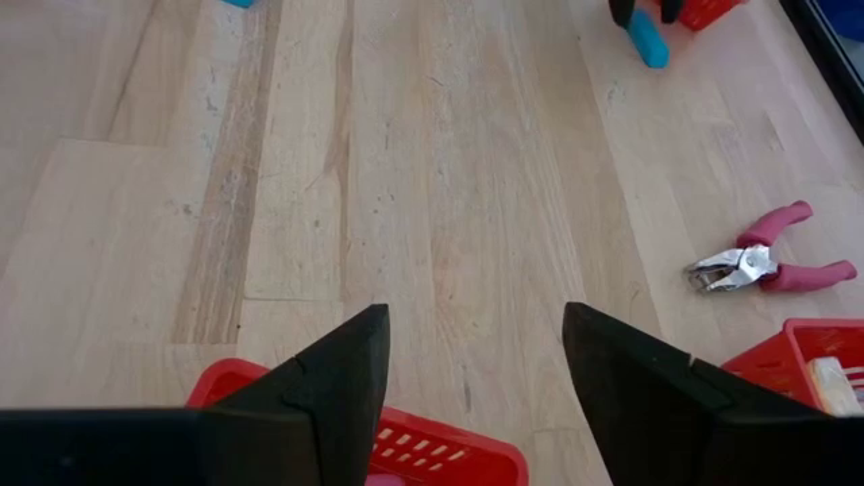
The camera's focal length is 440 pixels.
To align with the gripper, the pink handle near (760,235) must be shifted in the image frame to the left.
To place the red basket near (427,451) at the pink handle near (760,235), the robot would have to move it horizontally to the right in the image.
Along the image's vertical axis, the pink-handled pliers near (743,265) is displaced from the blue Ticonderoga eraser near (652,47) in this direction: down.
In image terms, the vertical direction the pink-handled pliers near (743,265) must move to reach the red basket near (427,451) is down.
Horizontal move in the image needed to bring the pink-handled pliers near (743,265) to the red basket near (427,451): left.
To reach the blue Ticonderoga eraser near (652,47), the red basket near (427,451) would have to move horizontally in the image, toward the right.
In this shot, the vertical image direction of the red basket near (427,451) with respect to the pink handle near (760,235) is down.
